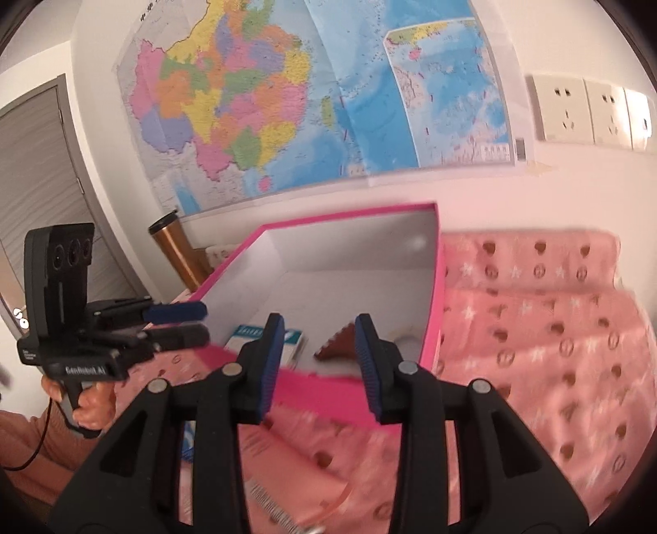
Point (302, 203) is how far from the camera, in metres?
0.433
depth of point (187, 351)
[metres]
0.381
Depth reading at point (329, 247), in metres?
0.404
